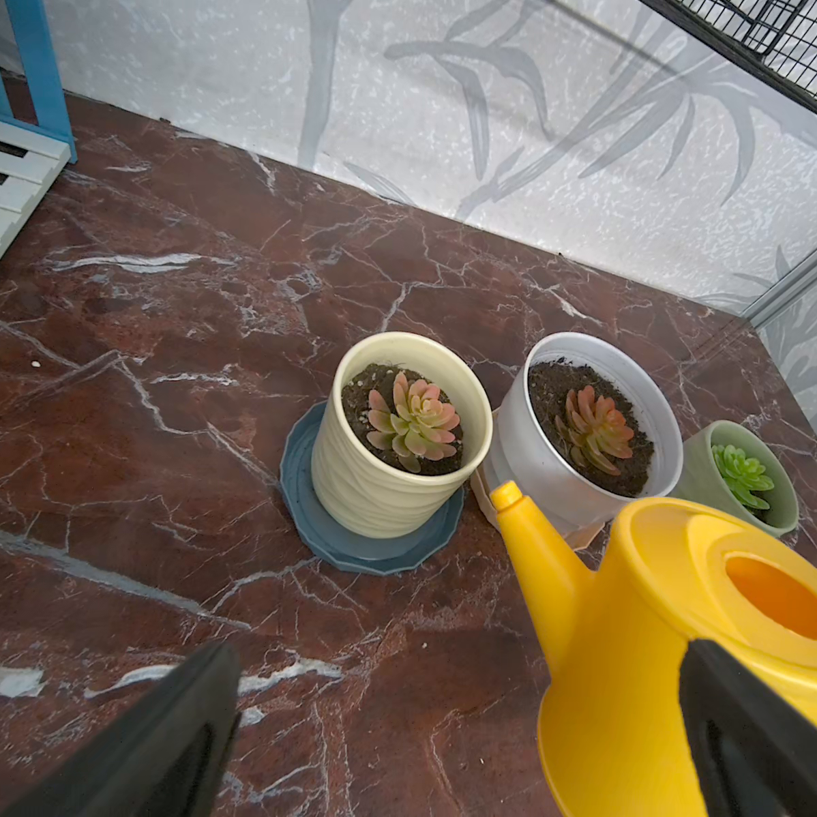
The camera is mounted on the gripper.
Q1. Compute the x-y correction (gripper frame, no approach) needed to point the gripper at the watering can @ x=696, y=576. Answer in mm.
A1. It's 88 millimetres to the right and 40 millimetres down in the gripper's frame.

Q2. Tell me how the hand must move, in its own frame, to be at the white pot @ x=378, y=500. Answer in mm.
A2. Measured from the fingertips in gripper coordinates, the white pot @ x=378, y=500 lies 45 millimetres to the left, 80 millimetres down and 155 millimetres forward.

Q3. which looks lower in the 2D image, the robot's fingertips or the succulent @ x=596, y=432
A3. The robot's fingertips are lower in the 2D image.

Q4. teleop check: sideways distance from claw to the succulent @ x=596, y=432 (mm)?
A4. Estimate: 101 millimetres to the right.

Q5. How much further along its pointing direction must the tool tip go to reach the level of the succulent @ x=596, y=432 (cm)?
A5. Estimated 22.2 centimetres.

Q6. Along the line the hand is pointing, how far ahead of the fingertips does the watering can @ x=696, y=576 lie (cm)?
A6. About 6.1 centimetres, forward only.

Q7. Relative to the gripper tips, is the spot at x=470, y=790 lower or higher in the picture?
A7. The spot at x=470, y=790 is lower in the picture.

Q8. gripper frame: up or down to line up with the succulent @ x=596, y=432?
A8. In the end effector's frame, the vertical direction toward the succulent @ x=596, y=432 is down.

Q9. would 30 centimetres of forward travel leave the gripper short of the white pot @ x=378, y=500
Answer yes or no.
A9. no

